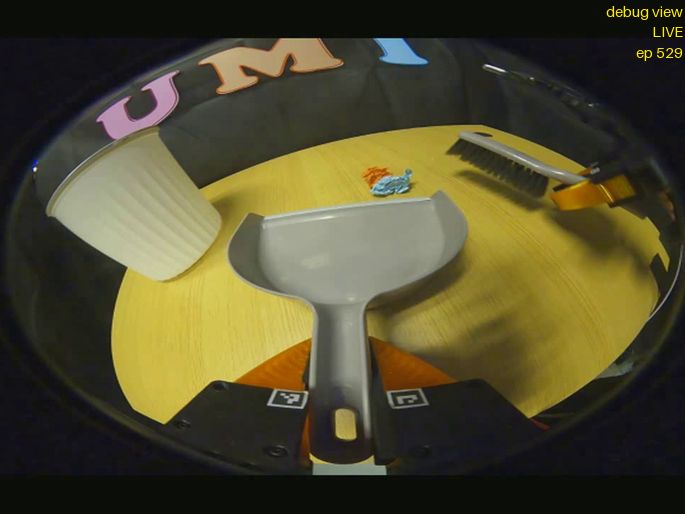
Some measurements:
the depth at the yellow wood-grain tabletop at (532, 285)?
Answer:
16 cm
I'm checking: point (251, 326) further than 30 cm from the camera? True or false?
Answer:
false
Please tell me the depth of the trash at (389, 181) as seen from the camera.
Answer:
29 cm
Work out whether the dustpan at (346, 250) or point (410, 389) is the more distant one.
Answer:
the dustpan at (346, 250)
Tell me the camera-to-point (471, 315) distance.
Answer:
16 cm
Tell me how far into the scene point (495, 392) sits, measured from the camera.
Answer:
6 cm
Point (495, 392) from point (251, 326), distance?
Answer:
21 cm
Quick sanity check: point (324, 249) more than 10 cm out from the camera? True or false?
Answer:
true
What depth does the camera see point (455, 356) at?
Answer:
14 cm
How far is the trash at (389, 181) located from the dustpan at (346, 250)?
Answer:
14 cm
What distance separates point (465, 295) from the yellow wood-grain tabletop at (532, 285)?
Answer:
8 cm
